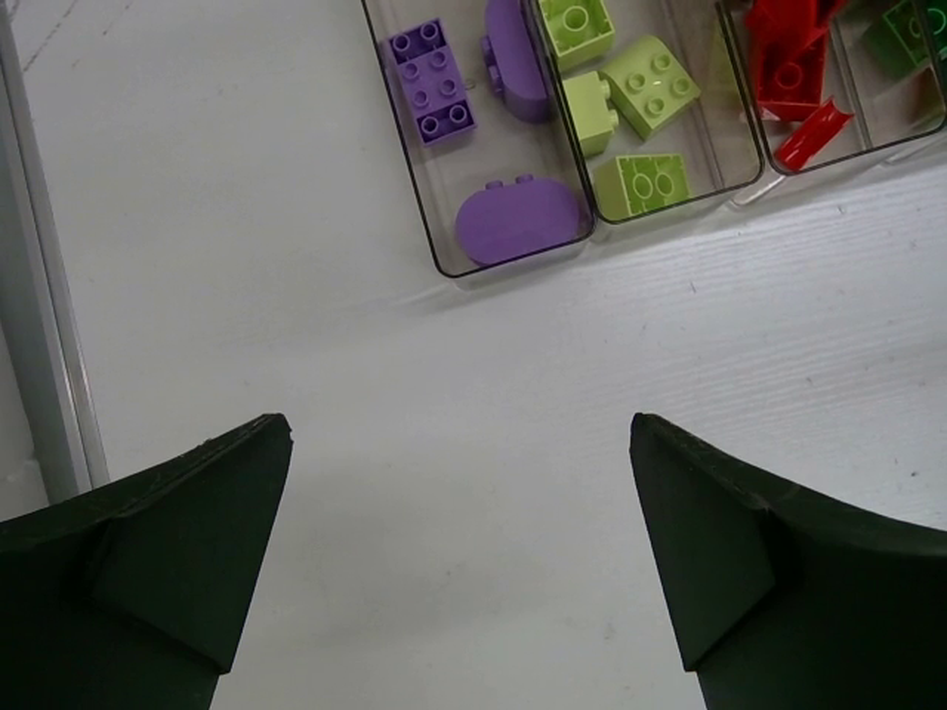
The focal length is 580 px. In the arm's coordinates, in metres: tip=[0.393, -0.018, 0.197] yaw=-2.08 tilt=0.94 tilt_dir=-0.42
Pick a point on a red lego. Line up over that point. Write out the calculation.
Red lego: at (826, 122)
Going straight down, the gripper lands at: (504, 404)
Offset right in the picture: about 0.167 m
Offset up in the picture: about 0.144 m
Picture right, in the arm's axes = (cos(yaw), sin(yaw)) = (cos(-2.08), sin(-2.08)) = (-0.487, -0.873)
Picture up, in the arm's axes = (-sin(yaw), cos(yaw)) = (0.873, -0.487)
Move = offset right * picture right + offset up * picture up = 0.167 * (-0.487, -0.873) + 0.144 * (0.873, -0.487) = (0.044, -0.216) m
Target = tip + move = (0.393, -0.018) + (0.044, -0.216) = (0.437, -0.234) m
Length of the move = sqrt(0.044^2 + (-0.216)^2) = 0.220 m
Lined up before the move (within 0.02 m)? 0.220 >= 0.02, so no
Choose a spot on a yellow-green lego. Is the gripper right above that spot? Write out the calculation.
Yellow-green lego: at (653, 88)
Going straight down, the gripper lands at: (504, 404)
Offset right in the picture: about 0.081 m
Offset up in the picture: about 0.163 m
Picture right, in the arm's axes = (cos(yaw), sin(yaw)) = (cos(-2.08), sin(-2.08)) = (-0.487, -0.873)
Picture up, in the arm's axes = (-sin(yaw), cos(yaw)) = (0.873, -0.487)
Move = offset right * picture right + offset up * picture up = 0.081 * (-0.487, -0.873) + 0.163 * (0.873, -0.487) = (0.103, -0.150) m
Target = tip + move = (0.393, -0.018) + (0.103, -0.150) = (0.496, -0.168) m
Length of the move = sqrt(0.103^2 + (-0.150)^2) = 0.182 m
Lined up (within 0.02 m)? 0.182 >= 0.02, so no
